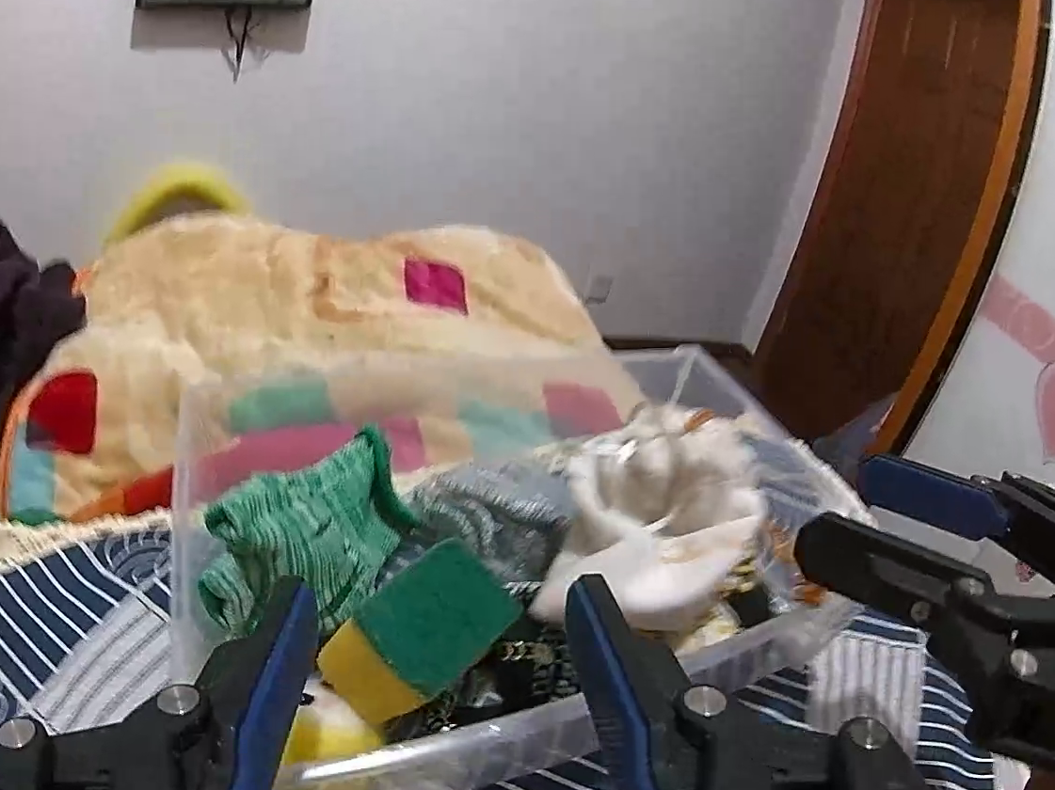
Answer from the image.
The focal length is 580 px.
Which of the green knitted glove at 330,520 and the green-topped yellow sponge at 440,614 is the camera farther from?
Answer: the green knitted glove
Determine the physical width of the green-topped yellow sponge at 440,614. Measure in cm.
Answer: 3.3 centimetres
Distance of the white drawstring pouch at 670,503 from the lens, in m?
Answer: 0.172 metres
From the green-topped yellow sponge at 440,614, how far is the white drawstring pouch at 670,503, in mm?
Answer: 79 millimetres
